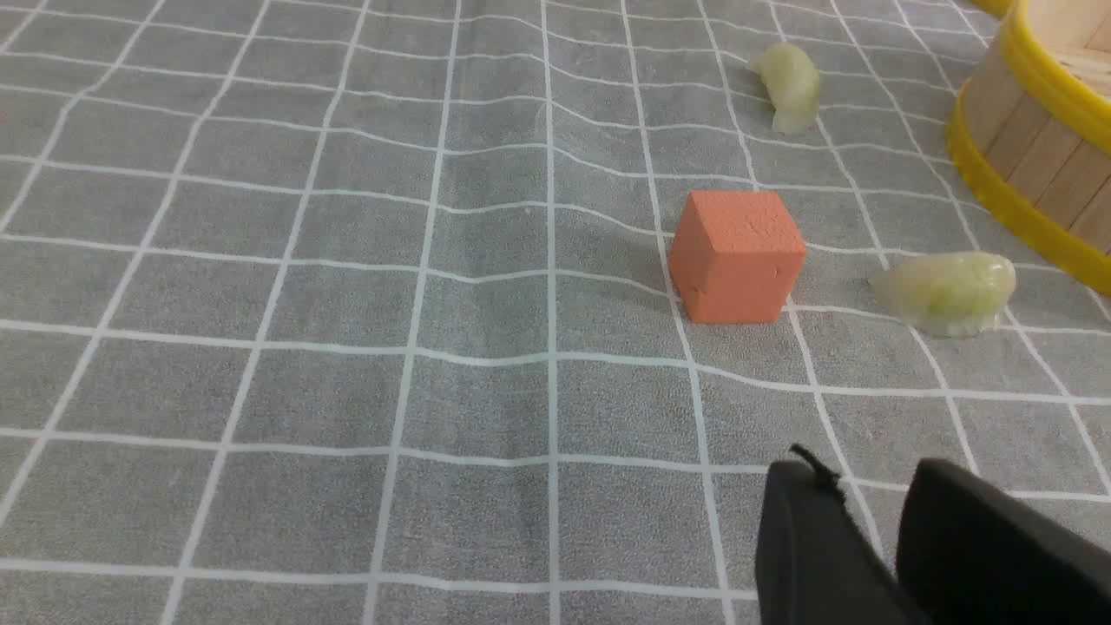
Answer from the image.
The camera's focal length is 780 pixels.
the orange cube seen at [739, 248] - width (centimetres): 5.0
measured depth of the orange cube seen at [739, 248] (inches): 10.6
